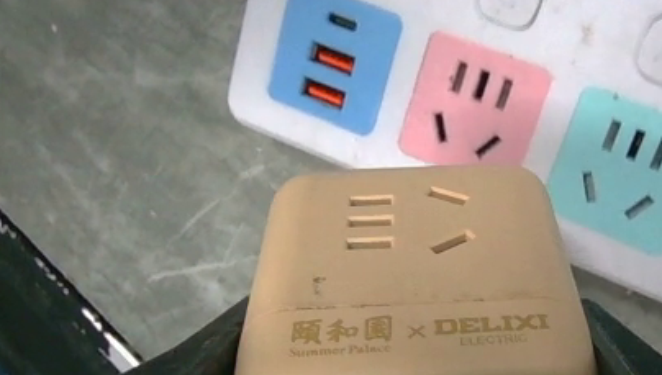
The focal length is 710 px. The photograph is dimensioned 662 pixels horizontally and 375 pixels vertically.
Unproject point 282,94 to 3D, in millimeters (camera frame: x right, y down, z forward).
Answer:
(-13, -26, 208)

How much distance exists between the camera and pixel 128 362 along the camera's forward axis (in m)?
0.30

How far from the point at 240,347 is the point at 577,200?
3.91 inches

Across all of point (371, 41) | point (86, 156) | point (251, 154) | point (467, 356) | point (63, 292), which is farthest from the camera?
point (63, 292)

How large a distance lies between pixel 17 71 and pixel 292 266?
0.21m

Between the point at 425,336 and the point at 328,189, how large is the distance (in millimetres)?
44

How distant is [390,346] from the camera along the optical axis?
10.5 cm

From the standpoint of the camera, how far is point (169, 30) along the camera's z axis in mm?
260

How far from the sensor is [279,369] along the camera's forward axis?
0.345 ft

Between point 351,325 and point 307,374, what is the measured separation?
0.034 ft

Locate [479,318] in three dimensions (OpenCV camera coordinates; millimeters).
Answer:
(23, 20, 107)

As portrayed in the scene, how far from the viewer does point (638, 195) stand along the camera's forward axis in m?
0.17

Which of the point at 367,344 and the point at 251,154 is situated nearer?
the point at 367,344

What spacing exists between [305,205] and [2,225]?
221 mm

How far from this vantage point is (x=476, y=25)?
0.586ft

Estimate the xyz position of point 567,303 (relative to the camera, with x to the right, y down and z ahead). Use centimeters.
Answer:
(3.8, 1.9, 10.8)

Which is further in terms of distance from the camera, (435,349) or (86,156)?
(86,156)

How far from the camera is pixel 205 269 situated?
27.4 cm

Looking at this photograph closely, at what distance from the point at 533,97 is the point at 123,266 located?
183 millimetres

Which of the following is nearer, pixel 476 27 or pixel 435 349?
pixel 435 349

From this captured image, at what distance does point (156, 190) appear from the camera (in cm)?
27.7

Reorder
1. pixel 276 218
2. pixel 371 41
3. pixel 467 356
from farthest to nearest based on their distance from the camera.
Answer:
pixel 371 41, pixel 276 218, pixel 467 356

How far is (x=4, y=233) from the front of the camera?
1.041ft
